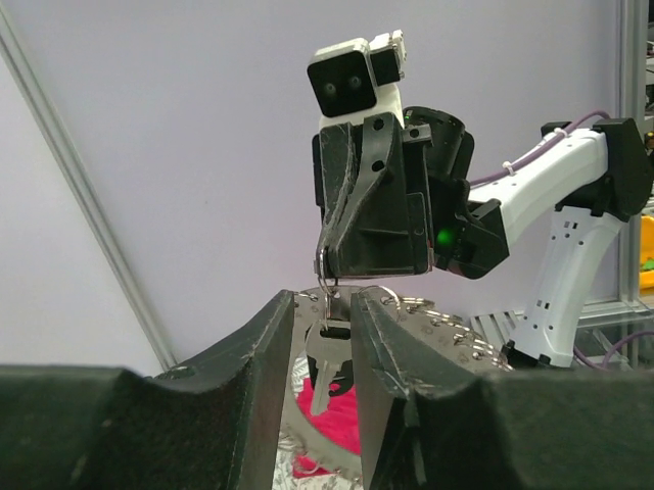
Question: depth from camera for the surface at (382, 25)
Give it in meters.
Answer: approx. 0.664 m

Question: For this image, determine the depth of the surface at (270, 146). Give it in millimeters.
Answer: approx. 765 mm

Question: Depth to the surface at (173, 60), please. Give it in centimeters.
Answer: approx. 72.2 cm

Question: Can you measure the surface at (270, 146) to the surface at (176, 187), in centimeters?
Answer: approx. 22.2 cm

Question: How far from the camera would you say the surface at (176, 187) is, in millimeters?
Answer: approx. 820 mm

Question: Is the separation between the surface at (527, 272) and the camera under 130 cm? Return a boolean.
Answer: true

